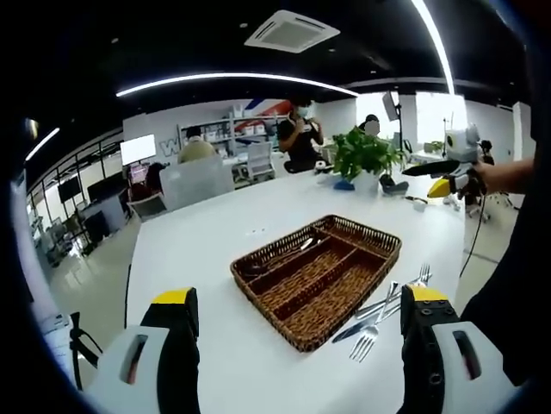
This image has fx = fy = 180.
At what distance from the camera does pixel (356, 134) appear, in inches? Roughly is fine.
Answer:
31 inches
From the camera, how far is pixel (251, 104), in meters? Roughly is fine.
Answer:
4.86 meters
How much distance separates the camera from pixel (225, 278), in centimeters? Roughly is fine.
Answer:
41 centimeters
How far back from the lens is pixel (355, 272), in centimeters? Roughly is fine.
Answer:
38 centimeters
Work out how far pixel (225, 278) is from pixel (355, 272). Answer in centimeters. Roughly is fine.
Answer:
31 centimeters
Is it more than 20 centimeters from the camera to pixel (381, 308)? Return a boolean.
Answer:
true
